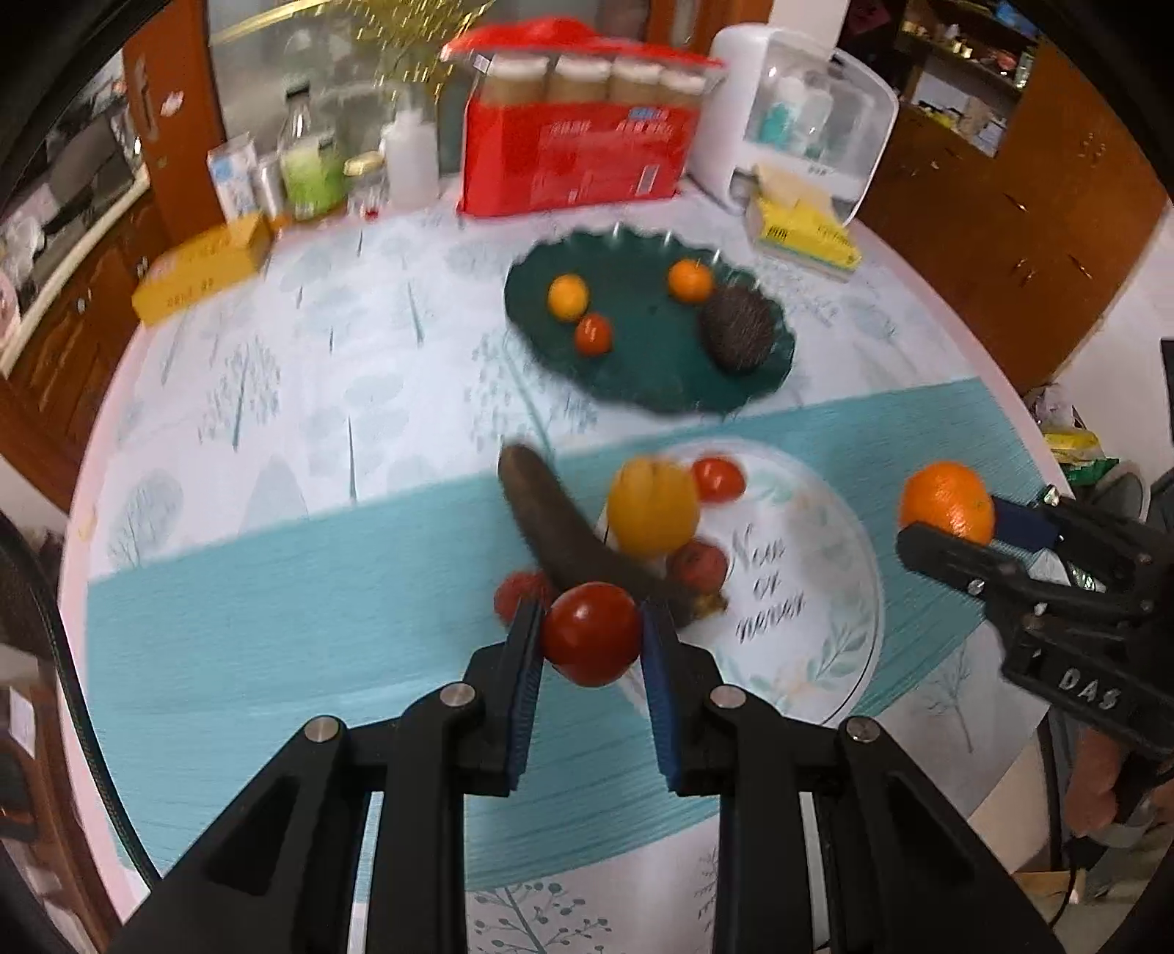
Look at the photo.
Prompt: If you crop this photo a little at a time from the bottom edge, which of the orange near <690, 282> or the small smooth red tomato near <593, 627> gets cut off first?
Response: the small smooth red tomato

Prompt: Taking image rows numbered from the top, is the row of the small smooth red tomato near <593, 627> minus the row of the orange near <690, 282> negative or positive?
Response: positive

